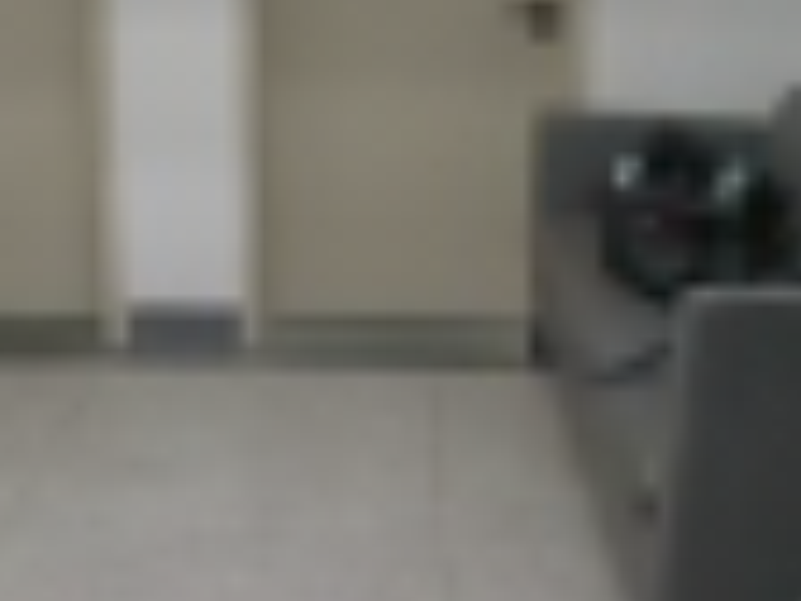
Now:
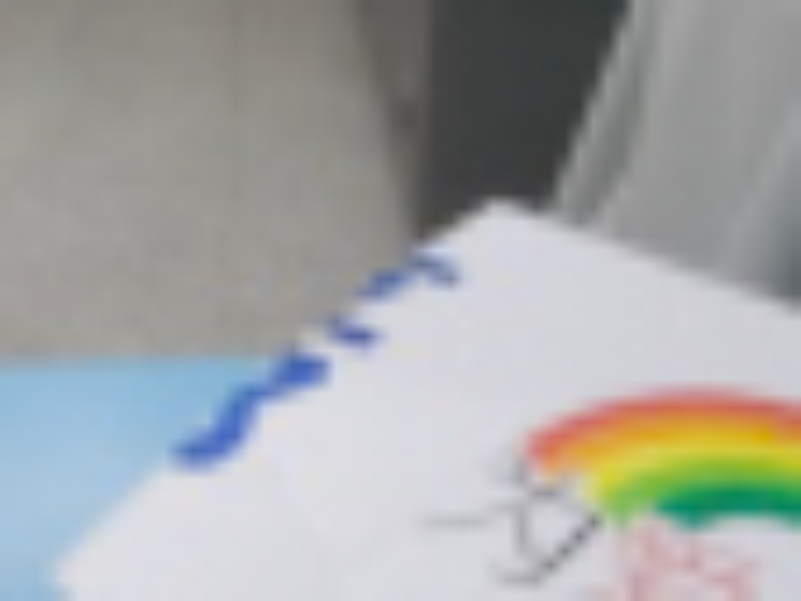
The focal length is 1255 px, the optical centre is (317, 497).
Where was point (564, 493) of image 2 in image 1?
out of view
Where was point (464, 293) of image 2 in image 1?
out of view
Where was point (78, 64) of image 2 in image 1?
[282, 439]
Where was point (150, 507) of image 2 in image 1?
out of view
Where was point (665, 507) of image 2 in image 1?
out of view
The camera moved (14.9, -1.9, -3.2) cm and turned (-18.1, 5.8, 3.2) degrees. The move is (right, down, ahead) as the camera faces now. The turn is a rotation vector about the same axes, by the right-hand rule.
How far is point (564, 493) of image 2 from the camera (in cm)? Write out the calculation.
In image 1: out of view, so can't triangulate
Estimated depth ~ 32.9 cm
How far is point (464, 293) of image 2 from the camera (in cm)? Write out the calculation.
In image 1: out of view, so can't triangulate
Estimated depth ~ 40.5 cm
